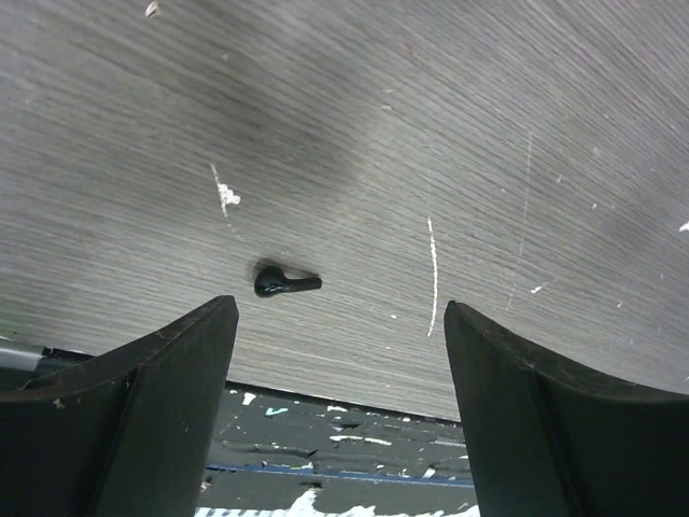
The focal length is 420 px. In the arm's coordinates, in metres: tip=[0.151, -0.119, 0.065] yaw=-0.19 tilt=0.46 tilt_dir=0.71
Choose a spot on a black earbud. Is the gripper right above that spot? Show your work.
Black earbud: pixel (271, 282)
Going straight down, the gripper lands at: (304, 238)
Error right in the picture ≈ -0.017 m
Error up in the picture ≈ -0.018 m
Picture right, in the arm's axes = (cos(yaw), sin(yaw)) = (cos(-0.19), sin(-0.19)) = (0.982, -0.189)
Picture up, in the arm's axes = (-sin(yaw), cos(yaw)) = (0.189, 0.982)
Move = error right * picture right + error up * picture up = -0.017 * (0.982, -0.189) + (-0.018) * (0.189, 0.982) = (-0.020, -0.014) m
New position = tip + move = (0.151, -0.119) + (-0.020, -0.014) = (0.131, -0.133) m
Length of the move = sqrt((-0.020)^2 + (-0.014)^2) = 0.024 m
Lined up (within 0.02 m)? 0.024 >= 0.02, so no
